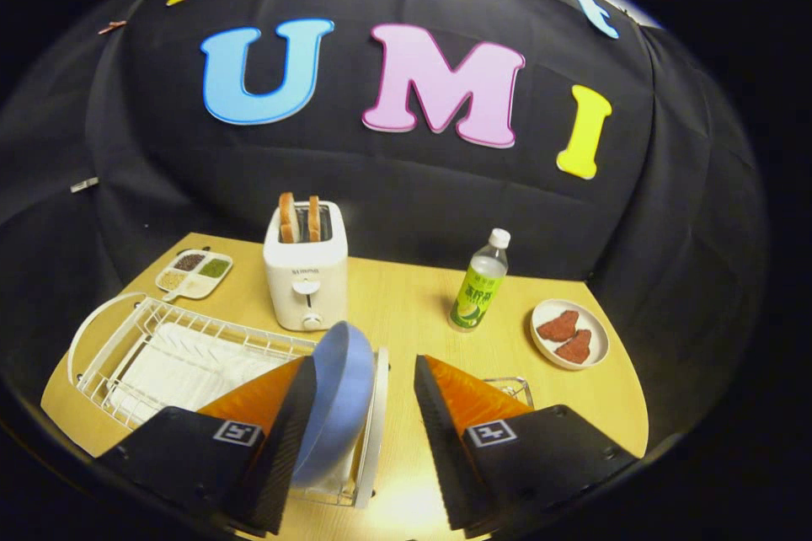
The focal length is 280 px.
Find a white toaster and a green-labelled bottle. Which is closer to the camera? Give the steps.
White toaster: at (306, 271), depth ~ 34.6 cm
Green-labelled bottle: at (479, 284), depth ~ 38.7 cm
Comparison: 34.6 < 38.7
Closer: white toaster
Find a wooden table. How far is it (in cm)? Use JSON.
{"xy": [407, 297], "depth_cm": 52.5}
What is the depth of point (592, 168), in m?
0.547
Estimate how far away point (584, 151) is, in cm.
52.0
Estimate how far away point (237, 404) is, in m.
0.082
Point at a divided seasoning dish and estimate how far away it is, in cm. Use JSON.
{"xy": [194, 273], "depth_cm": 48.0}
